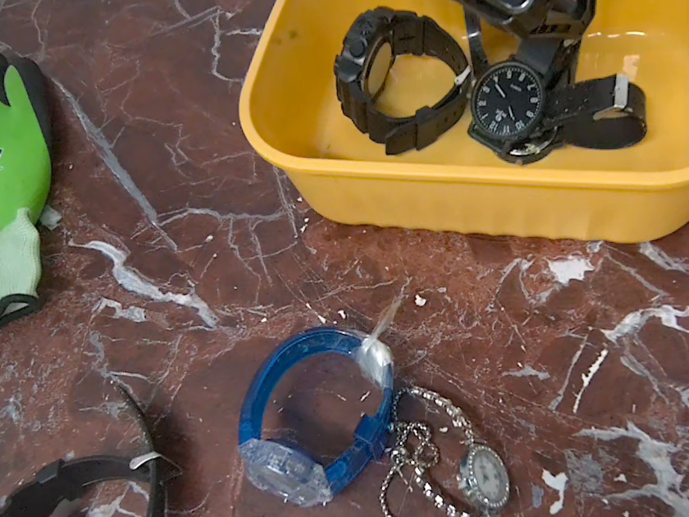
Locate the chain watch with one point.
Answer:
[472, 473]

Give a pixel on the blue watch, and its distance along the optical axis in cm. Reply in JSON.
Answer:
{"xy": [312, 412], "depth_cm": 27.7}

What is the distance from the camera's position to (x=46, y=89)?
47.2cm

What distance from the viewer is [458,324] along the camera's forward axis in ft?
0.902

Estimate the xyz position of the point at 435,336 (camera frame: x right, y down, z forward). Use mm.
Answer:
(47, 37, 276)

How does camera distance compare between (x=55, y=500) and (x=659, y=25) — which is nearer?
(x=55, y=500)

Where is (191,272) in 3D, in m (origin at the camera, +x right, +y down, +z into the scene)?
(-0.086, 0.009, 0.344)

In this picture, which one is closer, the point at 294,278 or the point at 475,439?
the point at 475,439

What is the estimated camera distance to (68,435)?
12.39 inches

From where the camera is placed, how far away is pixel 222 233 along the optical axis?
351 mm

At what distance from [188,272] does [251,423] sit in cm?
12.3

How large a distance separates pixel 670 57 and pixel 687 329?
6.21 inches

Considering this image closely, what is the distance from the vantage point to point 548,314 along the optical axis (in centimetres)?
26.2

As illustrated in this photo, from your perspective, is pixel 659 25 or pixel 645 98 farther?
pixel 659 25

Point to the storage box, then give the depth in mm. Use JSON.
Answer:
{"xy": [513, 199], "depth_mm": 246}

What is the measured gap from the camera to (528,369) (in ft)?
0.827

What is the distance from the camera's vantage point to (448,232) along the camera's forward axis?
0.995 feet

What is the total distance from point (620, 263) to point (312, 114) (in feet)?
0.654

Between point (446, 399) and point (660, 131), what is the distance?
0.180 m

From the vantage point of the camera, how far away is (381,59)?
0.334 m
